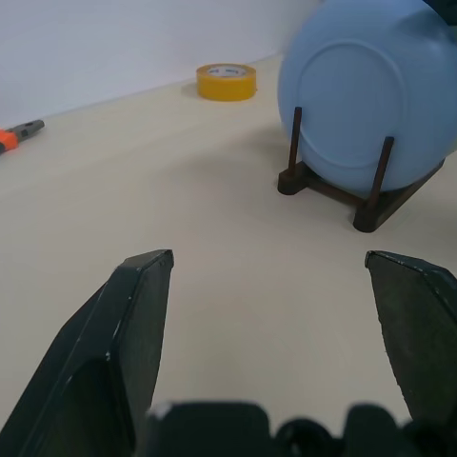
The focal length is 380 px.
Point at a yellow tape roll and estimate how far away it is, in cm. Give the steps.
Position in the image: (220, 81)
Edges: (197, 82), (255, 82)
Size in pixels = 255 - 197 = 58 px
Physical size ≈ 10.0 cm
Depth = focal length * physical size / size in pixels = 380 * 10.0 / 58 = 65.5 cm
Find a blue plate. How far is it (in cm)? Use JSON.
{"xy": [372, 69], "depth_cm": 29.6}
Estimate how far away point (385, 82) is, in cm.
29.6
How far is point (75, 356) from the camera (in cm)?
6.0
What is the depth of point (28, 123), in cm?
50.1
